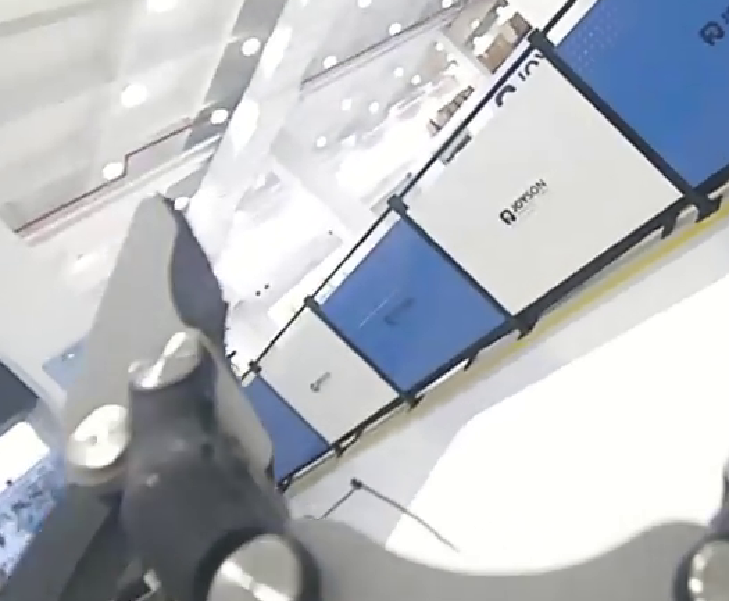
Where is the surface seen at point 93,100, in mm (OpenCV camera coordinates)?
(-2729, -2167, 7127)

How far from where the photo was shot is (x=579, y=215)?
2776mm

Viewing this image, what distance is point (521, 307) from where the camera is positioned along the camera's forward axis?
3.330 m

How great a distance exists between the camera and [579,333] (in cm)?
258.9

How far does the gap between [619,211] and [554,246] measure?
0.404 metres

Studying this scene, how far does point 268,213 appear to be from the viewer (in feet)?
27.093

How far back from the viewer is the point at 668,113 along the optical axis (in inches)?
87.97

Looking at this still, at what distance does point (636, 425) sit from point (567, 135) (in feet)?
7.500

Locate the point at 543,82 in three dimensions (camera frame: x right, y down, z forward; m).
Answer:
(0.771, -0.917, 2.454)

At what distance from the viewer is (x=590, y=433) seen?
0.586 m

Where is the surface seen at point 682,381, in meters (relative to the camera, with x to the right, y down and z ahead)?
(0.270, 0.068, 0.504)

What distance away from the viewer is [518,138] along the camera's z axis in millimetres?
2700

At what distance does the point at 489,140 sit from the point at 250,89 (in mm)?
5920

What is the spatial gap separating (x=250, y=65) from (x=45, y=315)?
386.6 centimetres

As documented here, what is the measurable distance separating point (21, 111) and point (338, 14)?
11.638 feet

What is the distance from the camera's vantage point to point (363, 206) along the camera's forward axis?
8002 millimetres

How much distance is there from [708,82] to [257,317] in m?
6.359

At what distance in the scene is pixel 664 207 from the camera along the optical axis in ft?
8.232
